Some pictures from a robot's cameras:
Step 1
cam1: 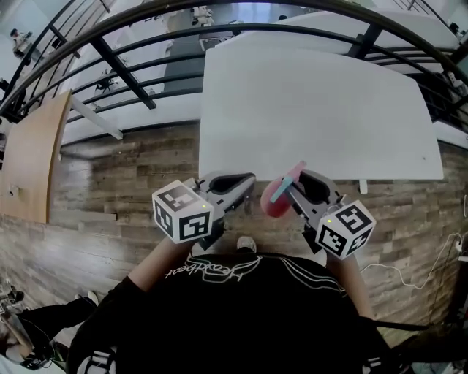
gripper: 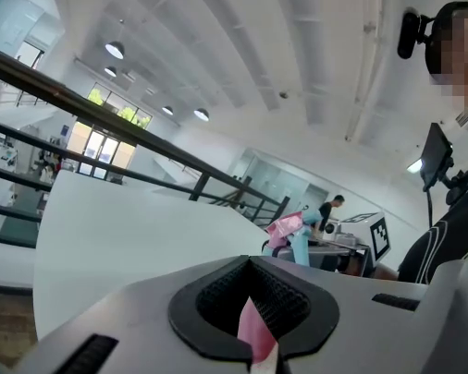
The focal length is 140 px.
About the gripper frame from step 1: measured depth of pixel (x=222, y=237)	2.5 ft
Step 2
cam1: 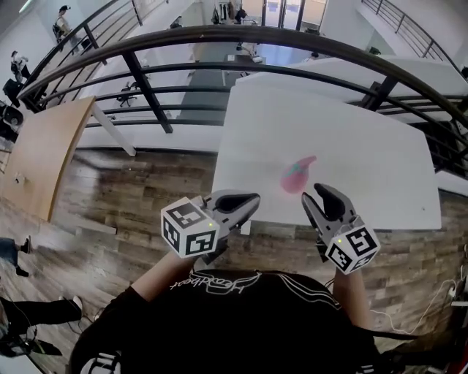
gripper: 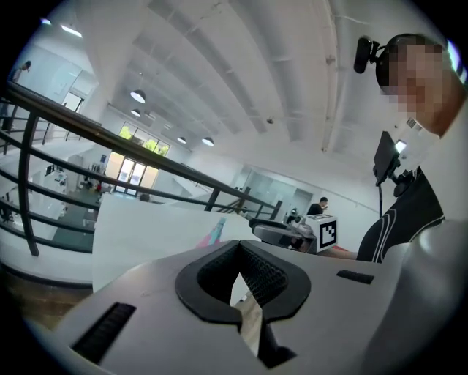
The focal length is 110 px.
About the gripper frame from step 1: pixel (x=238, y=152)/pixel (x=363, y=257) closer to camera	Pixel (x=363, y=257)
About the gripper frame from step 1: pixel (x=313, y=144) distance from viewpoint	12.4 ft
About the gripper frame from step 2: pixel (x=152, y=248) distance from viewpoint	1.0 ft
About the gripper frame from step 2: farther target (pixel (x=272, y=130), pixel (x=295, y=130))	Pixel (x=272, y=130)
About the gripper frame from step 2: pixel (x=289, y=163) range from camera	13.1 ft
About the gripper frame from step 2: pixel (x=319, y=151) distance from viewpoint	11.3 ft
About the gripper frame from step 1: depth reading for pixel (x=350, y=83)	6.2 ft
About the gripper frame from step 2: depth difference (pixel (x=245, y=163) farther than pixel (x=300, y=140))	3.9 ft
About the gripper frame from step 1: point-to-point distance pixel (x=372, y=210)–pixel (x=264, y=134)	13.4 ft
